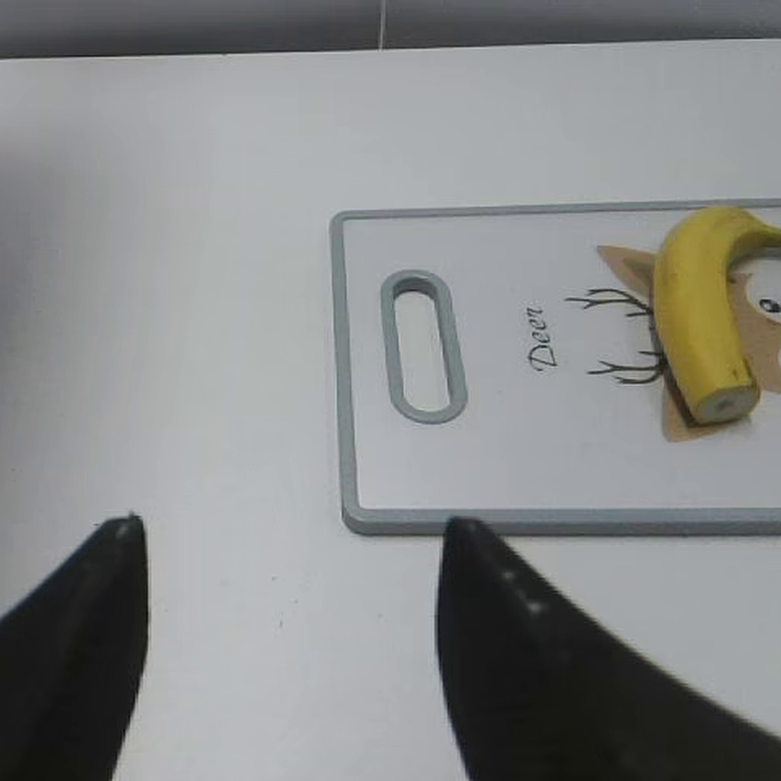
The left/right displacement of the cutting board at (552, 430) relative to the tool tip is 5.4in to the right.
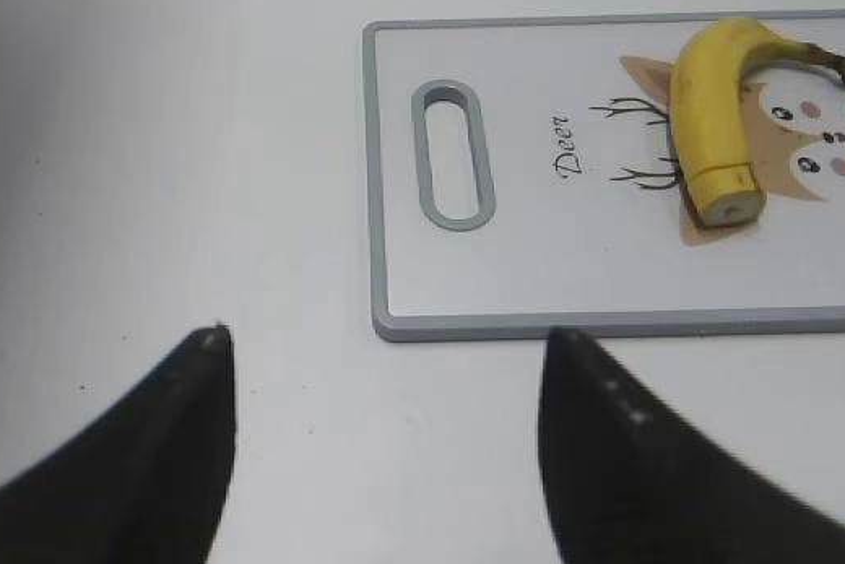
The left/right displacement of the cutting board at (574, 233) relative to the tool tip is 4.0in to the right.
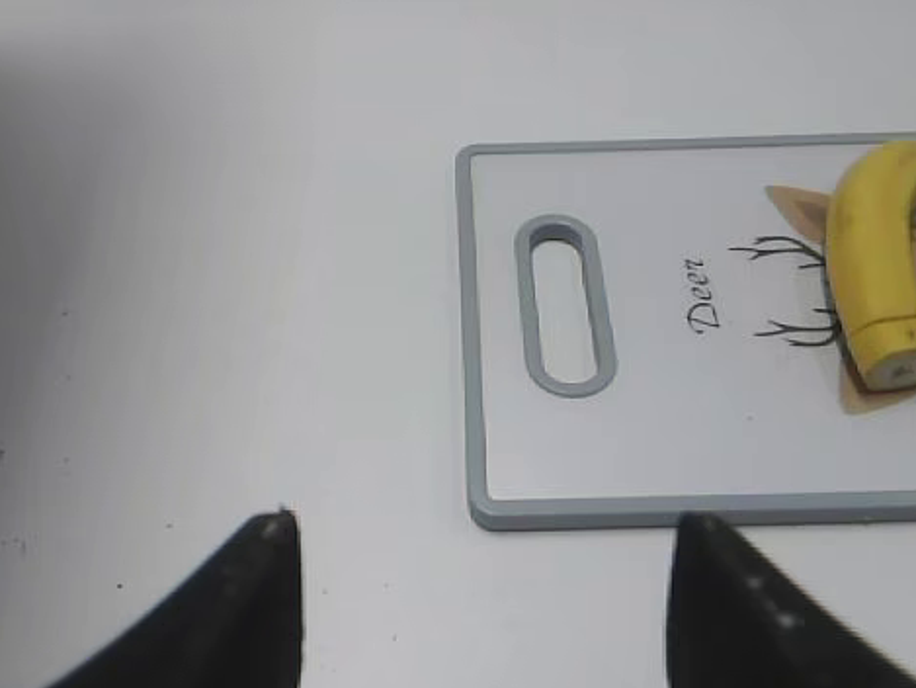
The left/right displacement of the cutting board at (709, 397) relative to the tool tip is 4.0in to the right.
